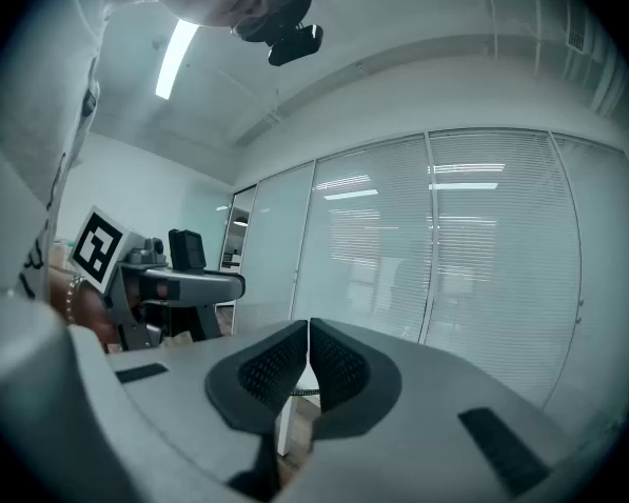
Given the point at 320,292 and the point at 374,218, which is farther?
the point at 320,292

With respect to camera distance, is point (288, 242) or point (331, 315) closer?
point (331, 315)

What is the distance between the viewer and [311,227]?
145.2 centimetres

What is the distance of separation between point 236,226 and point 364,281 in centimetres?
245.8

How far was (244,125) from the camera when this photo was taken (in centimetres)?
211.9

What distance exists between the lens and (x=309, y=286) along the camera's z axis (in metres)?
1.395

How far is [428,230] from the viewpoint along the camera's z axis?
0.893m

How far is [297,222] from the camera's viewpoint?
5.094 feet

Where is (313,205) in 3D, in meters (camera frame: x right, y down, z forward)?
(-0.010, -0.434, 1.466)

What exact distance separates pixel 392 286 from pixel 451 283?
37.6 centimetres

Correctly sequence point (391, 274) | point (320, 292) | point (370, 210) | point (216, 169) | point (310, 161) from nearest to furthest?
point (391, 274) < point (370, 210) < point (320, 292) < point (310, 161) < point (216, 169)

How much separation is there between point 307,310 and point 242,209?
199.6 centimetres

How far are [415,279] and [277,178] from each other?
1822 mm

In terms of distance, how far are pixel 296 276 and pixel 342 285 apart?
473 millimetres

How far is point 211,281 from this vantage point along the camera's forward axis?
5.32 inches

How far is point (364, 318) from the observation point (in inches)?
42.95

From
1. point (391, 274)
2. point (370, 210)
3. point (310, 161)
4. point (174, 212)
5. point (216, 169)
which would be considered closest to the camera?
point (391, 274)

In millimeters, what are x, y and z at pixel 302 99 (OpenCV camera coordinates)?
(-167, -2188, 1736)

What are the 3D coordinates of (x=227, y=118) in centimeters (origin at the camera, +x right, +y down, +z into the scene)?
(-147.3, -222.2, 196.7)

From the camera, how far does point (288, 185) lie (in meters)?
1.714

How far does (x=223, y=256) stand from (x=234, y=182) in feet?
4.567

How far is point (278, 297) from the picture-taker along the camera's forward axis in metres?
1.595
